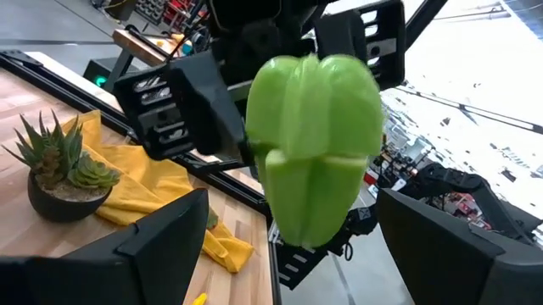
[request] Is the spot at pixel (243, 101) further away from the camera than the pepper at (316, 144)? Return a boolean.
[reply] true
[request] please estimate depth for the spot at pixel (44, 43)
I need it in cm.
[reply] 273.6 cm
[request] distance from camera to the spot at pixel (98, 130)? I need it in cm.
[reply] 56.2 cm
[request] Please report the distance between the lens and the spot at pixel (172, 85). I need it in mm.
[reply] 149 mm
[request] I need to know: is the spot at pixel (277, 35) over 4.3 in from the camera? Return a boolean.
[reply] true
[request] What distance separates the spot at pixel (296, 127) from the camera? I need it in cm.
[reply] 8.6 cm
